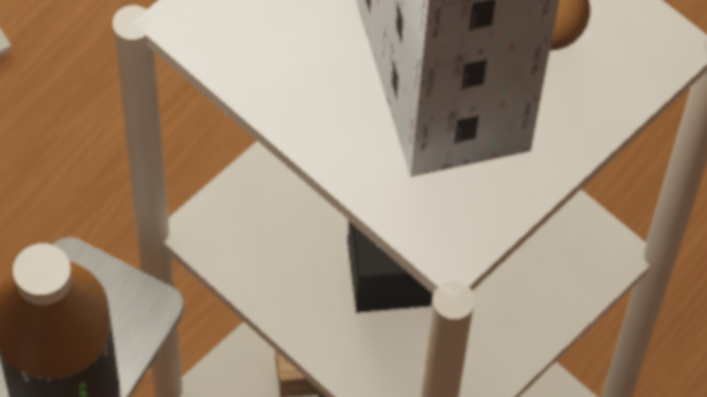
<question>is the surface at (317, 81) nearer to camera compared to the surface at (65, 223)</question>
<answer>yes</answer>
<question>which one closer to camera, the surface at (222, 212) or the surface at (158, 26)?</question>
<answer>the surface at (158, 26)</answer>
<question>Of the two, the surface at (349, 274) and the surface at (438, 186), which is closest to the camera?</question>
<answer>the surface at (438, 186)</answer>
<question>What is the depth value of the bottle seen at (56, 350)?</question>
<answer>1.32 meters</answer>
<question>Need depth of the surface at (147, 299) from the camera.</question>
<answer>1.47 meters</answer>
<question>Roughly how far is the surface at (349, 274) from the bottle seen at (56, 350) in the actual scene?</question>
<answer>0.24 meters</answer>
